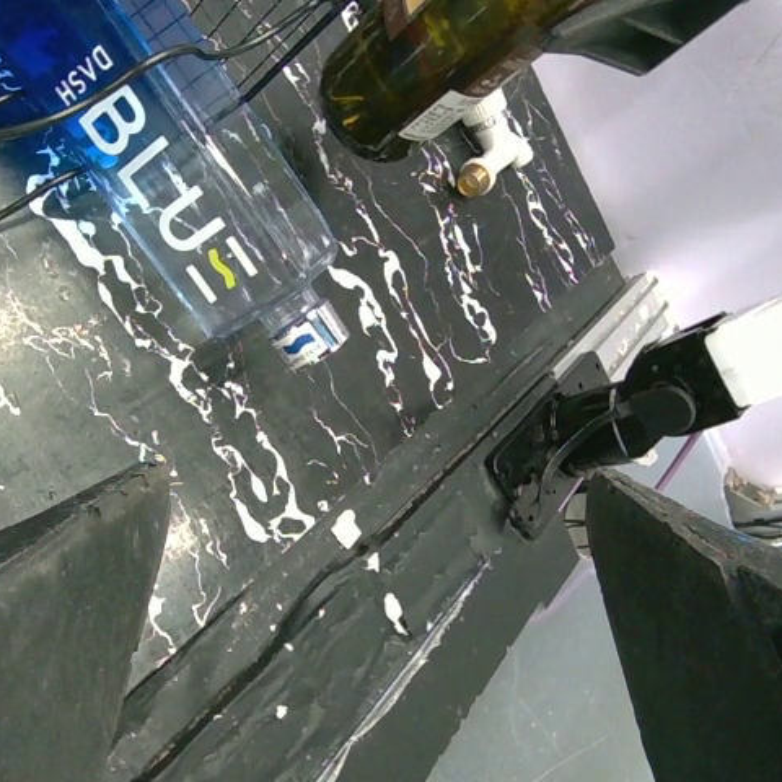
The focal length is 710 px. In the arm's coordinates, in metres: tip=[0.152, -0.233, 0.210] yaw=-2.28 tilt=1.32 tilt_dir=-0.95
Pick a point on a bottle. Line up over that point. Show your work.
Bottle: at (204, 194)
Going straight down, the gripper lands at: (41, 562)
Offset right in the picture: about 0.015 m
Offset up in the picture: about 0.144 m
Picture right, in the arm's axes = (cos(yaw), sin(yaw)) = (cos(-2.28), sin(-2.28)) = (-0.651, -0.759)
Picture up, in the arm's axes = (-sin(yaw), cos(yaw)) = (0.759, -0.651)
Move = offset right * picture right + offset up * picture up = 0.015 * (-0.651, -0.759) + 0.144 * (0.759, -0.651) = (0.100, -0.105) m
Goal = tip + move = (0.152, -0.233) + (0.100, -0.105) = (0.252, -0.338) m
Length of the move = sqrt(0.100^2 + (-0.105)^2) = 0.145 m
Lined up before moving (within 0.02 m)? 0.145 >= 0.02, so no
